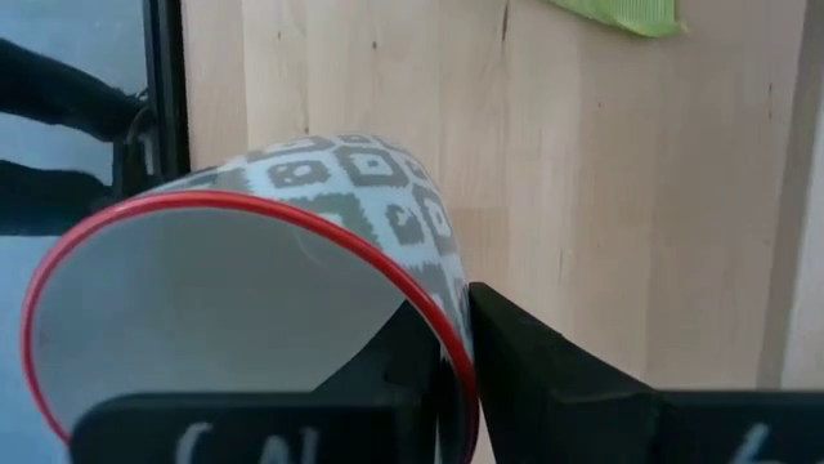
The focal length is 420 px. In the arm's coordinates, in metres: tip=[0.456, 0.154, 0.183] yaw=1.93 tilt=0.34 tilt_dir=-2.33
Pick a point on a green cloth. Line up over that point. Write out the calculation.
Green cloth: pixel (645, 19)
Where the gripper would land: (450, 302)
Error right in the picture ~ 0.113 m
Error up in the picture ~ 0.144 m
Picture right, in the arm's axes = (cos(yaw), sin(yaw)) = (cos(1.93), sin(1.93)) = (-0.352, 0.936)
Picture up, in the arm's axes = (-sin(yaw), cos(yaw)) = (-0.936, -0.352)
Move = error right * picture right + error up * picture up = 0.113 * (-0.352, 0.936) + 0.144 * (-0.936, -0.352) = (-0.175, 0.055) m
Goal = tip + move = (0.456, 0.154) + (-0.175, 0.055) = (0.281, 0.209) m
Length of the move = sqrt((-0.175)**2 + 0.055**2) = 0.183 m
Lined up to begin with (within 0.02 m)? 0.183 >= 0.02, so no
